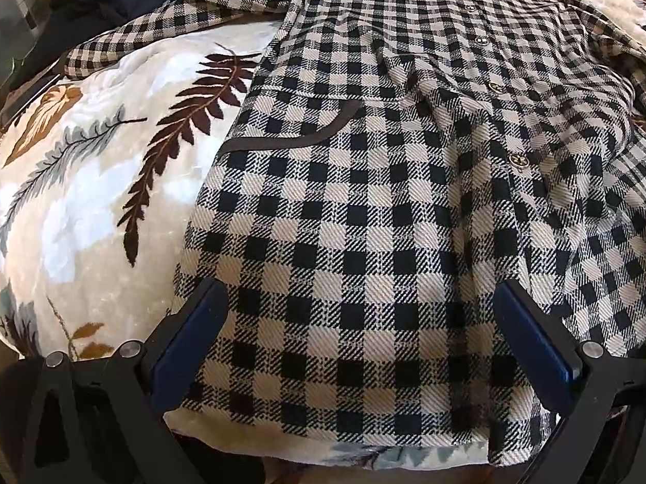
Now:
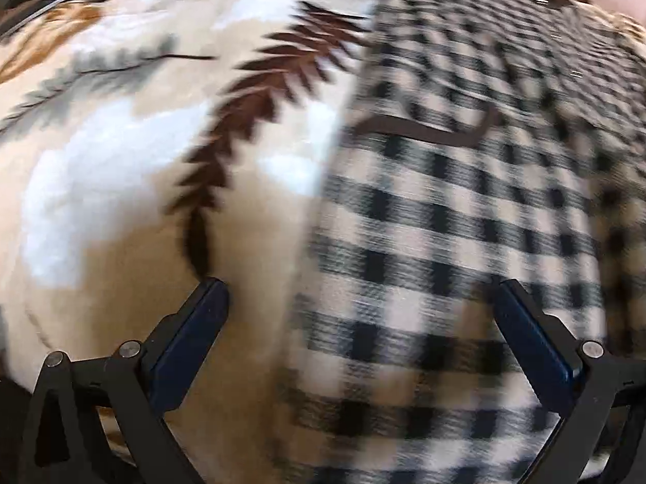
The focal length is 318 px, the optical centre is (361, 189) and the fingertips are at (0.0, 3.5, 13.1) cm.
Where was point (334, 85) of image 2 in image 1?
[223, 119]
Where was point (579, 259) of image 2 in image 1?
[413, 226]
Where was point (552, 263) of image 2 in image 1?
[378, 232]
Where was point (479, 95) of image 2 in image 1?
[341, 95]
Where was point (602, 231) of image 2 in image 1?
[457, 197]
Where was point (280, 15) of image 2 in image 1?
[189, 73]
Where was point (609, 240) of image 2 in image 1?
[461, 205]
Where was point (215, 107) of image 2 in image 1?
[145, 155]
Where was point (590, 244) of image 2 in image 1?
[432, 212]
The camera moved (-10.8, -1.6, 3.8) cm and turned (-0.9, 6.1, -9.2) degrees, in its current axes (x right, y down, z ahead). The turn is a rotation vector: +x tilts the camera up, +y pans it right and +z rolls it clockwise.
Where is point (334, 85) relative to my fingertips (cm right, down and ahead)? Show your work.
Match in image 1: (223, 119)
Lens distortion: too large to triangulate
Depth by eye ≈ 18.3 cm
Right of the camera ≈ -1.6 cm
Down from the camera ≈ -6.3 cm
Offset = (right, down, depth) - fingertips = (-1.6, -6.3, 18.3) - (0.0, 3.5, 13.1) = (-1.6, -9.8, 5.2) cm
If I closed now, would that point be between the fingertips? no
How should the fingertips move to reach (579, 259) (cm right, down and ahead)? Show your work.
Match in image 1: (413, 226)
Lens distortion: too large to triangulate
Depth by eye ≈ 13.9 cm
Right of the camera ≈ 11.8 cm
Down from the camera ≈ 3.8 cm
Offset = (right, down, depth) - fingertips = (11.8, 3.8, 13.9) - (0.0, 3.5, 13.1) = (11.8, 0.3, 0.8) cm
If I closed now, would that point be between the fingertips? no
